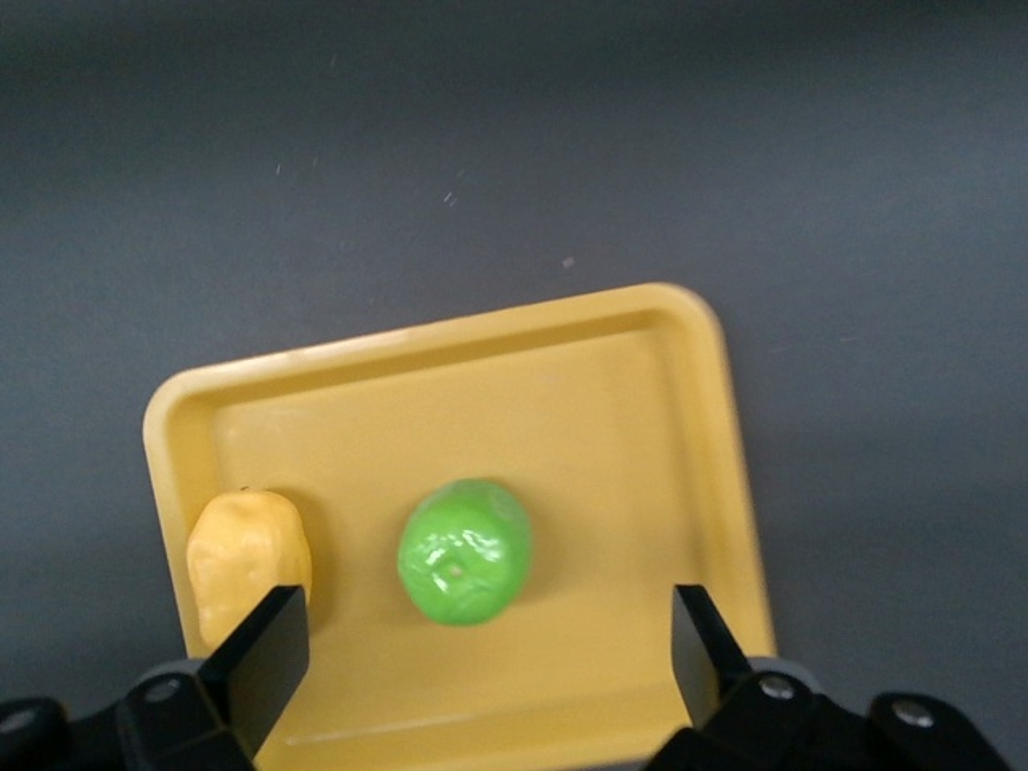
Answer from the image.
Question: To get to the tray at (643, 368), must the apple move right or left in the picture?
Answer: right

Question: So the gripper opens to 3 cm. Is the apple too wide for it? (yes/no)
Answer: yes

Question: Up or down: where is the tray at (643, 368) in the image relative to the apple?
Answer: up

